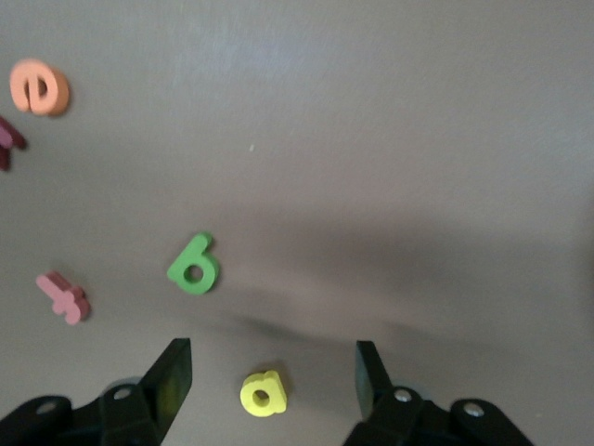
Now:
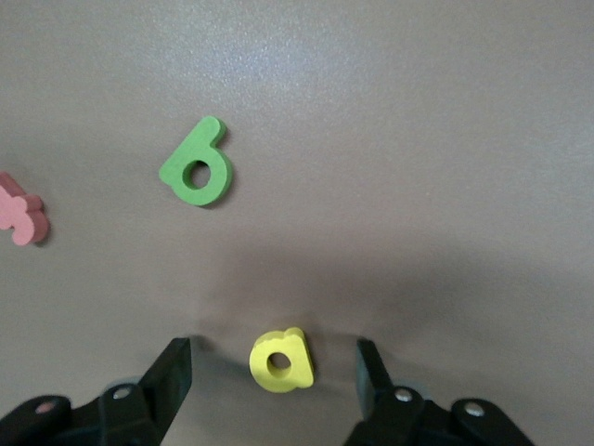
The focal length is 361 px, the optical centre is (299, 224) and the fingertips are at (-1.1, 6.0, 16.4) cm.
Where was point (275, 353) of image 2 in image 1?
[258, 390]
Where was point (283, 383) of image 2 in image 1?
[264, 410]
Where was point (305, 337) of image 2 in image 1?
[280, 377]
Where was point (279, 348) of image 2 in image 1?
[260, 387]
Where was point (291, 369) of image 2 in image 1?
[270, 400]
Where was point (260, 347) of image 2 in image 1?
[247, 387]
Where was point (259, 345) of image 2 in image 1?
[246, 385]
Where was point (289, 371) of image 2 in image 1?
[268, 402]
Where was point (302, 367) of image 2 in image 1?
[277, 399]
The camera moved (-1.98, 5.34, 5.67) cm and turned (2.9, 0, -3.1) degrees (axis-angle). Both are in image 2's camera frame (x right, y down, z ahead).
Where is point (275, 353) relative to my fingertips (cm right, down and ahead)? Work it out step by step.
Same point in image 1: (258, 390)
Lens distortion: small
Without the rotation = (258, 390) rotated by (-2.9, 0, 3.1) degrees = (247, 410)
Parallax in y = 410 - 353 = 57 px
Pixels from centre = 410 - 224 = 186 px
Depth = (focal length · move down - pixels from centre · move ahead) / parallax = (361 · 5.34 - 186 · 5.67) / 57 = (1927.74 - 1054.62) / 57 = 873.12 / 57 = 15.3 cm
Right of the camera = (x - centre x) · depth / focal length = (275 - 299) · 15.3 / 361 = -1.0 cm
Down from the camera = (y - centre y) · depth / focal length = (353 - 224) · 15.3 / 361 = 5.5 cm
From the fingertips = (right, down, depth) - fingertips = (-1.0, 5.5, 15.3) - (-1.1, 6.0, 16.4) = (0.1, -0.5, -1.1) cm
Would the fingertips close on that exact spot? yes
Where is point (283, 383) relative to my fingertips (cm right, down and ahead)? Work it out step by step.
Same point in image 1: (264, 410)
Lens distortion: small
Without the rotation = (264, 410) rotated by (-2.9, 0, 3.1) degrees = (252, 431)
Parallax in y = 431 - 383 = 48 px
Pixels from centre = 431 - 224 = 207 px
Depth = (focal length · move down - pixels from centre · move ahead) / parallax = (361 · 5.34 - 207 · 5.67) / 48 = (1927.74 - 1173.69) / 48 = 754.05 / 48 = 15.7 cm
Right of the camera = (x - centre x) · depth / focal length = (283 - 299) · 15.7 / 361 = -0.7 cm
Down from the camera = (y - centre y) · depth / focal length = (383 - 224) · 15.7 / 361 = 6.9 cm
From the fingertips = (right, down, depth) - fingertips = (-0.7, 6.9, 15.7) - (-1.1, 6.0, 16.4) = (0.4, 0.9, -0.7) cm
Would the fingertips close on that exact spot? yes
